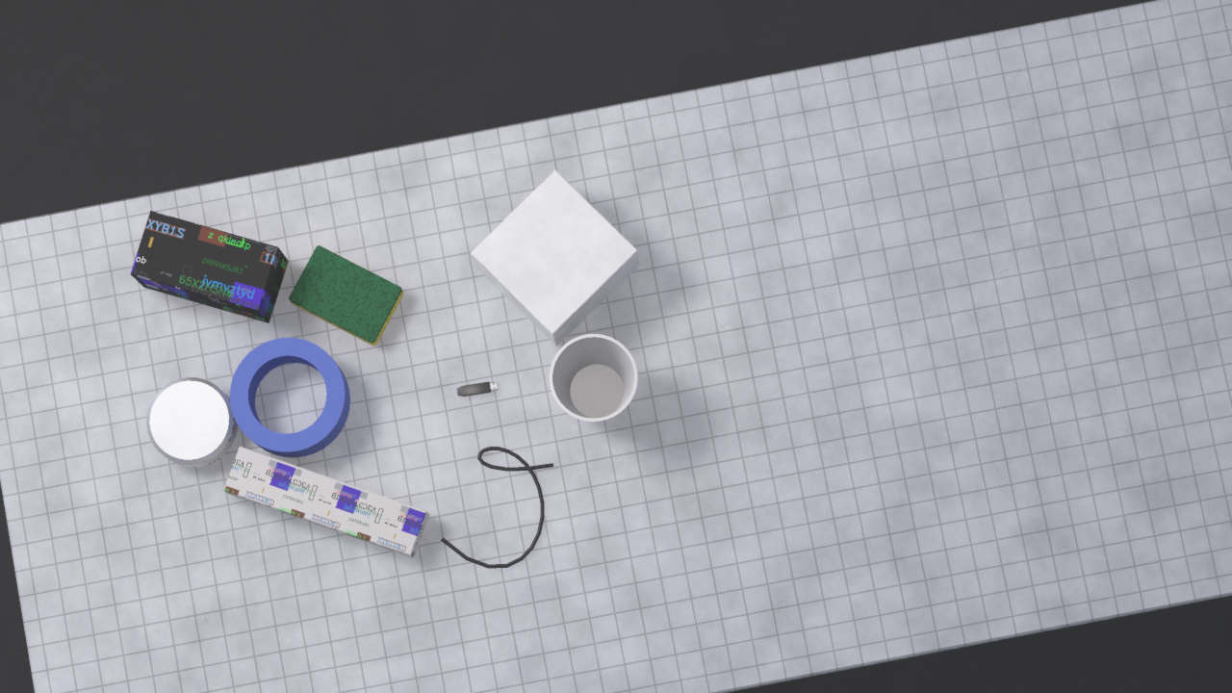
Question: Need depth of the sponge at (346, 295) from the camera. Report lengths in feet. Answer in a sentence.
Answer: Seen from the camera, the sponge at (346, 295) lies at a depth of 10.4 ft.

Question: Looking at this photo, is the spot at (497, 124) farther from the camera than the plug at (476, 389)? (Y/N)
Answer: Y.

Question: how about the box at (209, 267), is it farther than 13 ft from the camera
(Y/N)
Answer: N.

Question: distance from camera to the spot at (344, 520)? Report lengths in feet. Answer in a sentence.
Answer: The spot at (344, 520) lies at roughly 10.3 ft from the camera.

Question: Is the can at (192, 422) at less than 5 ft from the camera? (Y/N)
Answer: N.

Question: Tell me which of the spot at (194, 10) and the spot at (592, 261) sits nearer to the lens. Answer in a sentence.
Answer: The spot at (194, 10) and the spot at (592, 261) differ in depth, and the closer of them is the spot at (592, 261).

